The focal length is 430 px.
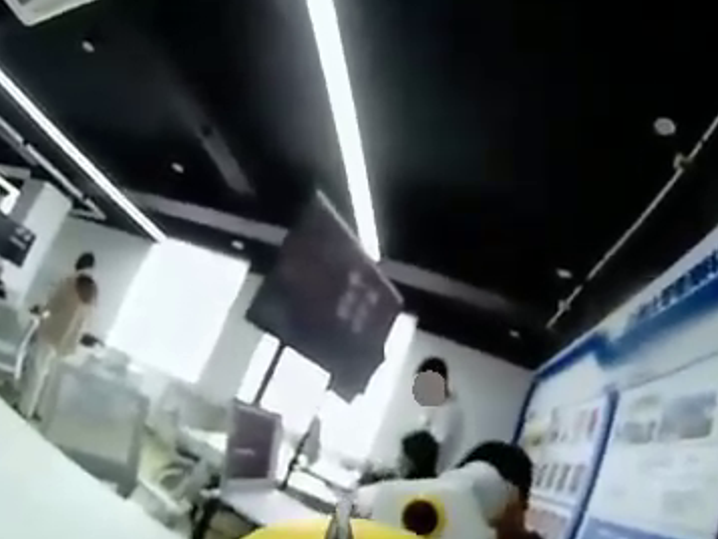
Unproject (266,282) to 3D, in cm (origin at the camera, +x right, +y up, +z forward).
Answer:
(-19.9, -2.7, 90.7)

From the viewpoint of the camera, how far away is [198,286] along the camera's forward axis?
541.5cm

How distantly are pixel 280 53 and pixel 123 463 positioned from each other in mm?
2233

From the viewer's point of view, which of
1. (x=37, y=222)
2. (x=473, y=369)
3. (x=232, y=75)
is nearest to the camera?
(x=232, y=75)

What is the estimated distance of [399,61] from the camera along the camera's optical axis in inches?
81.44

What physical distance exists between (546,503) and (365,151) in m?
2.637

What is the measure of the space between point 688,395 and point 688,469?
368 mm

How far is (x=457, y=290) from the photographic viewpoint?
13.237 ft

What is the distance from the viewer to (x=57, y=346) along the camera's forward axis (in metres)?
2.815

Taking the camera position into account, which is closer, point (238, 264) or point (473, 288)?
point (473, 288)

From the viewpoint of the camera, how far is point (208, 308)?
526.8 centimetres

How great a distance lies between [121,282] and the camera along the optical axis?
546.2cm

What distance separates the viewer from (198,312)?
206.56 inches

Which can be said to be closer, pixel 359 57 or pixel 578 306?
pixel 359 57

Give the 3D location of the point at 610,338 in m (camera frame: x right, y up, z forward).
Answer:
(1.825, -0.449, 2.674)

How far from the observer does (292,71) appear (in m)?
2.336

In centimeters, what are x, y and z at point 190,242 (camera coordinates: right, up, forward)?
(-235.8, 42.0, 566.2)

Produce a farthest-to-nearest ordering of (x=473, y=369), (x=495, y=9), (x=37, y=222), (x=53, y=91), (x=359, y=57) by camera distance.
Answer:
1. (x=37, y=222)
2. (x=473, y=369)
3. (x=53, y=91)
4. (x=359, y=57)
5. (x=495, y=9)

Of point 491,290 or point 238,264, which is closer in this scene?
point 491,290

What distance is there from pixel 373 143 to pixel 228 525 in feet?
8.203

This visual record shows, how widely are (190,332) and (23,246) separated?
8.491ft

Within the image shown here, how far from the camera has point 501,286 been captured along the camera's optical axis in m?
3.888

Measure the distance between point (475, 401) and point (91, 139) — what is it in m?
4.971
